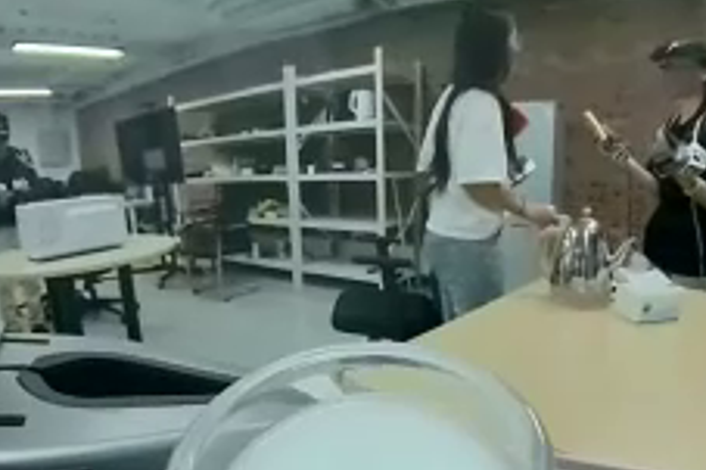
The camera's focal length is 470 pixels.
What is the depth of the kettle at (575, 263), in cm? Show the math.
True size ≈ 18.9 cm
Opposite edges: (561, 293), (596, 224)
Size in the image = √((596 - 561)² + (293 - 224)²) = 77 px
Distance = focal length · true size / size in the image = 470 · 18.9 / 77 = 115.4 cm
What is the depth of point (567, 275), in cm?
110.4
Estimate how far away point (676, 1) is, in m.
2.656
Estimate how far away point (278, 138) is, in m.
4.425
